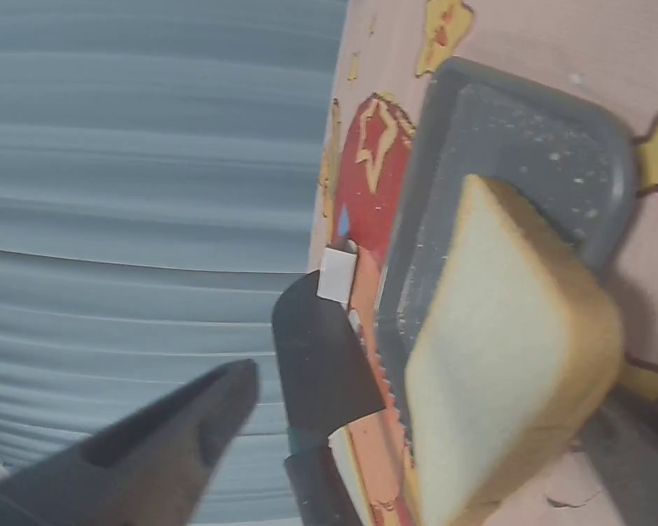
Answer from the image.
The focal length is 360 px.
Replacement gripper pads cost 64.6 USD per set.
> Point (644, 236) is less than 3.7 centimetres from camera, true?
Nope.
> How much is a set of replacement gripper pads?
64.6 USD
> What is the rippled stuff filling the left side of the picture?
It's light blue material with folds or ridges, possibly fabric.
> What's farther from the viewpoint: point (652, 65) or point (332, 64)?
Point (332, 64).
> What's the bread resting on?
a grey tray
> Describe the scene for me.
A thick slice of white bread sits partly on a grey tray with crumbs in it, on a pale pink surface with colourful cartoon-style prints. Dark gripper fingers come in from the bottom, and a black object with a small white patch is beside the tray. The left side is filled with rippled light blue material.
